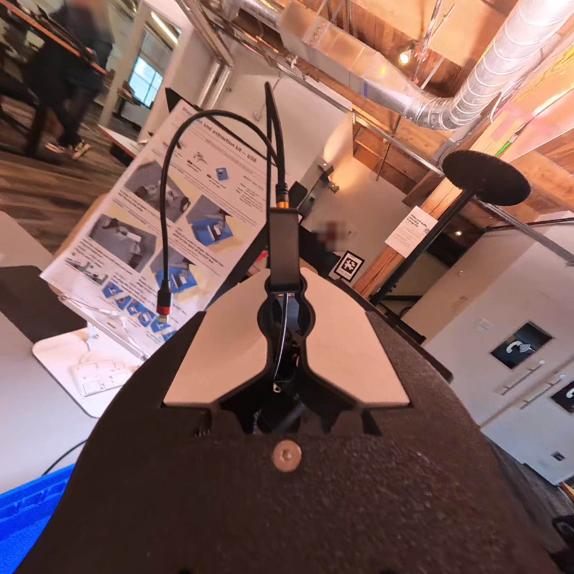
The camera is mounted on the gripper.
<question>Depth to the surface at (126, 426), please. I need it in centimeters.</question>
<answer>5.8 centimeters</answer>
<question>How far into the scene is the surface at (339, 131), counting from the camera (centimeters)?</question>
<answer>440.4 centimeters</answer>
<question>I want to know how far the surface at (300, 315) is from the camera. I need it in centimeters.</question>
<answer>10.7 centimeters</answer>
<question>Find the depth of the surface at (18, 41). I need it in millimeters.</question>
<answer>2905 millimeters</answer>
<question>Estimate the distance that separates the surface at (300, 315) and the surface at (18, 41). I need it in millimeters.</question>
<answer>5210 millimeters</answer>
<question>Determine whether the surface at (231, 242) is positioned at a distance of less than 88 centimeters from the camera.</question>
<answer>Yep</answer>
